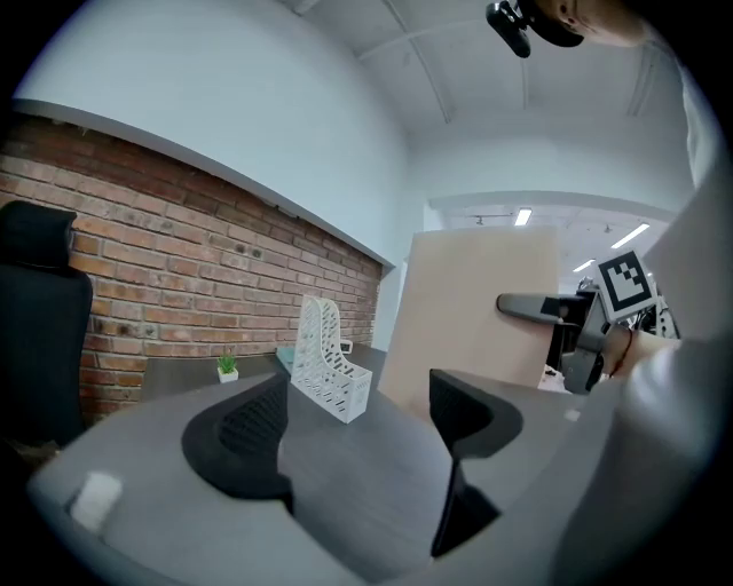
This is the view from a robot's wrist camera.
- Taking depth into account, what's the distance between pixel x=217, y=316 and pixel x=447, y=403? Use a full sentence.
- The segment joining pixel x=217, y=316 and pixel x=447, y=403 has a length of 0.752 meters.
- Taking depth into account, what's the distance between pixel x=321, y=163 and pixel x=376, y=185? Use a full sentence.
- The segment joining pixel x=321, y=163 and pixel x=376, y=185 has a length of 0.523 meters.
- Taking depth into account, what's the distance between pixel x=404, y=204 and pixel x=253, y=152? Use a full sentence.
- The segment joining pixel x=404, y=204 and pixel x=253, y=152 has a length of 1.324 meters.
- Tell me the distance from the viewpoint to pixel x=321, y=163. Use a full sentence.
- The depth of pixel x=321, y=163 is 0.708 meters.
